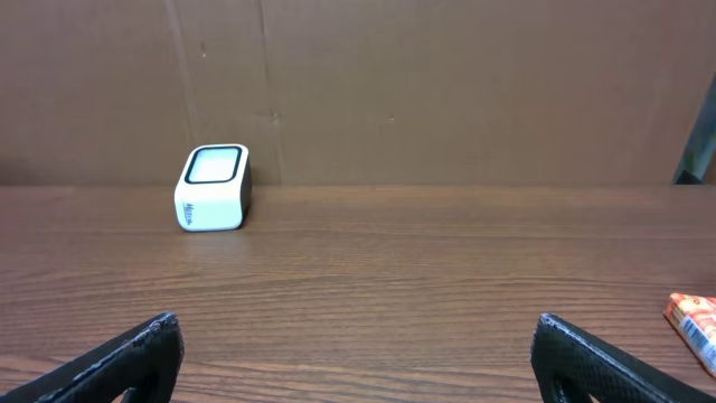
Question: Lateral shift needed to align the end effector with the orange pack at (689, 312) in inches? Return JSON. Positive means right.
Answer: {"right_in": 11.4}

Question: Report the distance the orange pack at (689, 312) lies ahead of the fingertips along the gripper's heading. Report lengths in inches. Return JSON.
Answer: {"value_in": 6.8}

